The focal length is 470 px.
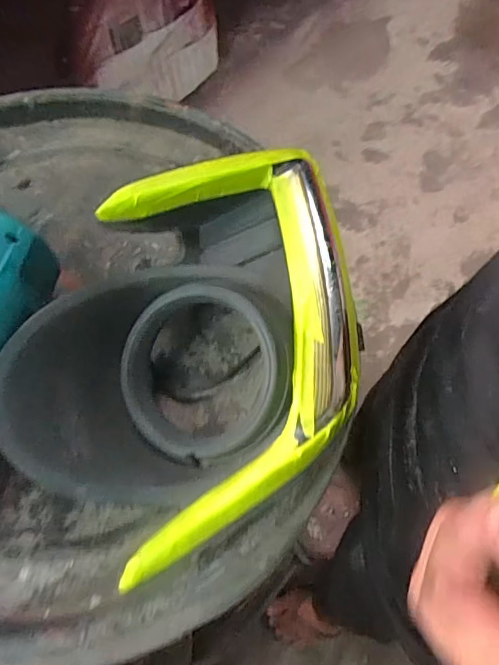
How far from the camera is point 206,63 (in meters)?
1.501

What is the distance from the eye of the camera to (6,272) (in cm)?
26.7

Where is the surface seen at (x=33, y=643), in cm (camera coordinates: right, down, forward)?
(-10.7, 15.3, 22.9)

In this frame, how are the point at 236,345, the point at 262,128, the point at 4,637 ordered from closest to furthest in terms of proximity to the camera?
the point at 4,637, the point at 236,345, the point at 262,128

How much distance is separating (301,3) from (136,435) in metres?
1.962

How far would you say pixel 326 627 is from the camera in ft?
3.409

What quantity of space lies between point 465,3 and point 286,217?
2.211 meters

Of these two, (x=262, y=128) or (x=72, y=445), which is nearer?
(x=72, y=445)

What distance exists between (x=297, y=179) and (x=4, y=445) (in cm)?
24.2

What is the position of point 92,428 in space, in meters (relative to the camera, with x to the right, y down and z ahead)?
(-0.088, 0.054, 0.261)

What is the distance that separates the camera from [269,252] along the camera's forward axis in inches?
12.32

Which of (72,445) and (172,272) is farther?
(172,272)

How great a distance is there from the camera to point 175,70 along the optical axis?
1.438 metres

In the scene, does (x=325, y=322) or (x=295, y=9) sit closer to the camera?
(x=325, y=322)

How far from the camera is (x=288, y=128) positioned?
1.623m

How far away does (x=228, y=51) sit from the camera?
1.601 meters

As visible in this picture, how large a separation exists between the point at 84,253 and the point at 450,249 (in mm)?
1384

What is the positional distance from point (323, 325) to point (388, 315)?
1.183 metres

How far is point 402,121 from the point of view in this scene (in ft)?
5.540

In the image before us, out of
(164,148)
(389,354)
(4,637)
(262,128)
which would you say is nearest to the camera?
(4,637)

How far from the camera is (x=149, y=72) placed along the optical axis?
4.530 feet

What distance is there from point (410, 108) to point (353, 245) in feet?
2.147

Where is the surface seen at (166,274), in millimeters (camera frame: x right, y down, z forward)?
(-53, -37, 296)
